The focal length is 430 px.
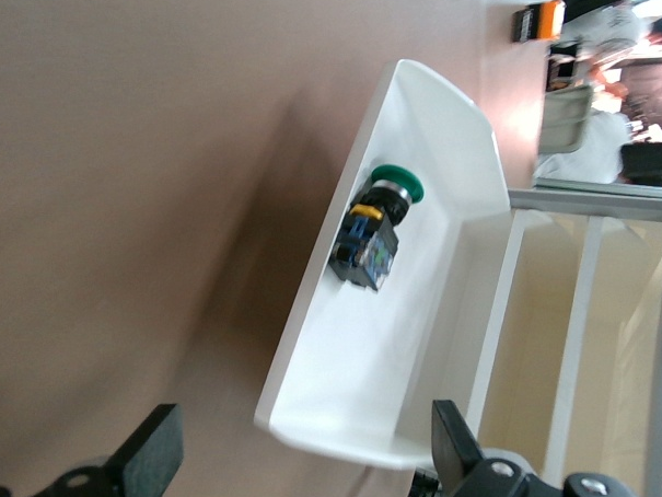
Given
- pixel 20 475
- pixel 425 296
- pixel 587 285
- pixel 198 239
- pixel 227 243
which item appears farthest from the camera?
pixel 425 296

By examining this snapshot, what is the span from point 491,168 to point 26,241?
1.163ft

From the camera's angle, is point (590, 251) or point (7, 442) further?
point (590, 251)

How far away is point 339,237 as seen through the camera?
27.7cm

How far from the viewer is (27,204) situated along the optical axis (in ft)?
0.61

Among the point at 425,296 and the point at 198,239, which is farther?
the point at 425,296

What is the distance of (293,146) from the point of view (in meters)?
0.34

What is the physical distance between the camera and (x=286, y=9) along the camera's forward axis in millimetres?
305

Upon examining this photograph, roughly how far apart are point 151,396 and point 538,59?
1.36 meters

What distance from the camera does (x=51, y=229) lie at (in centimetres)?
19.7

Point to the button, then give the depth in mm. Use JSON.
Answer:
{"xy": [376, 219], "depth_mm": 281}

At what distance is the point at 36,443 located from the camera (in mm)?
207

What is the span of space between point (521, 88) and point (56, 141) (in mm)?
1141

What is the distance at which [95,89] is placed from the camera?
20.4cm

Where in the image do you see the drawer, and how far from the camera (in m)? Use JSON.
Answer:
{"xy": [442, 180], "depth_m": 0.408}

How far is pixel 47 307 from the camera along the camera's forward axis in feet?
0.66

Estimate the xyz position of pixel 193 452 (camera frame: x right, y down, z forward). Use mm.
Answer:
(-98, 145, 299)

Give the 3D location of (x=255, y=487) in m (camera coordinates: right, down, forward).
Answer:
(-0.067, 0.211, 0.372)

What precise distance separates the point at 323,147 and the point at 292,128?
46 millimetres
